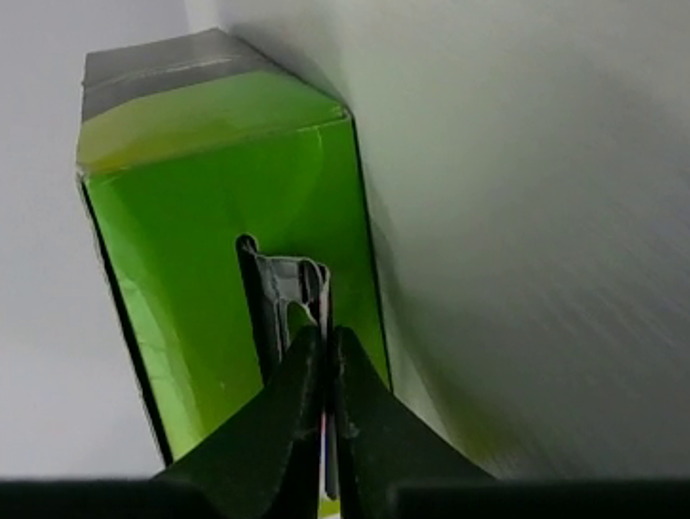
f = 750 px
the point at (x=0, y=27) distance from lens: 19 inches
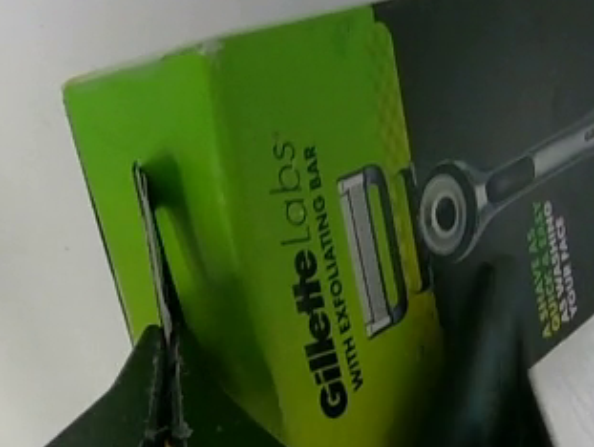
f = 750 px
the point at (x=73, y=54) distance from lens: 14 inches
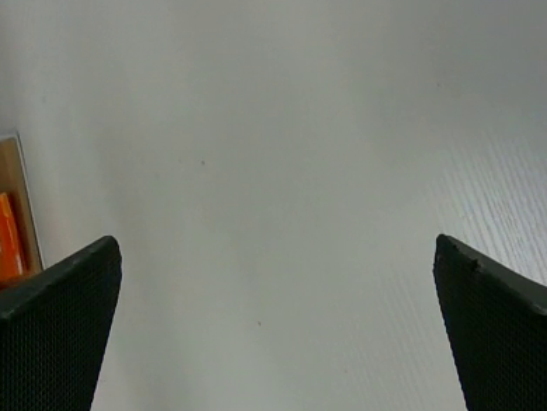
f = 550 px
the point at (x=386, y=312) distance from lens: 14 inches
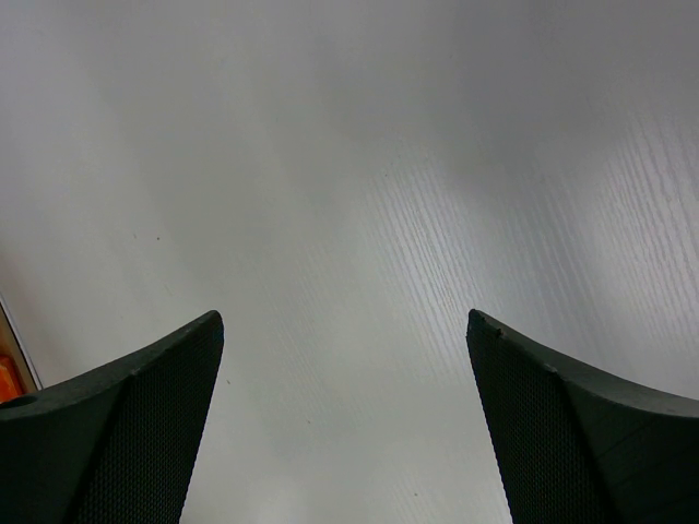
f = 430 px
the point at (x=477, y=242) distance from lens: 9 inches
